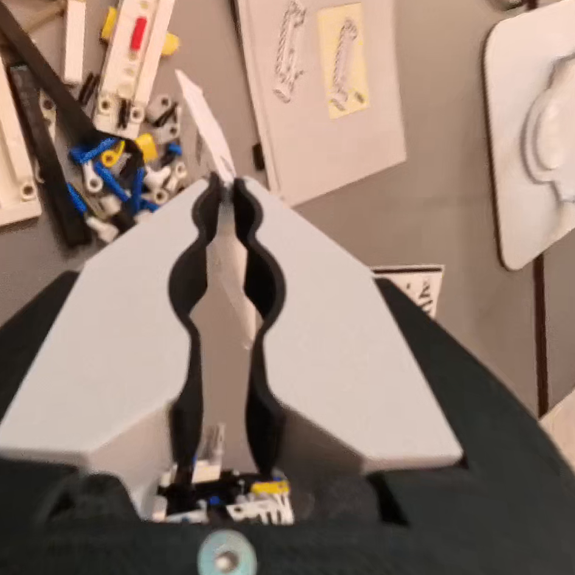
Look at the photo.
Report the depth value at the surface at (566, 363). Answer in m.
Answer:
0.621 m.
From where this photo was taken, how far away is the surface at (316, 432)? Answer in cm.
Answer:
7.1 cm.
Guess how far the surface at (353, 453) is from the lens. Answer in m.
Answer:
0.069 m.
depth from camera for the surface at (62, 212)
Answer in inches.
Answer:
8.6 in.
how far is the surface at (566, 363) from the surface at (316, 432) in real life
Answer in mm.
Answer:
630 mm.
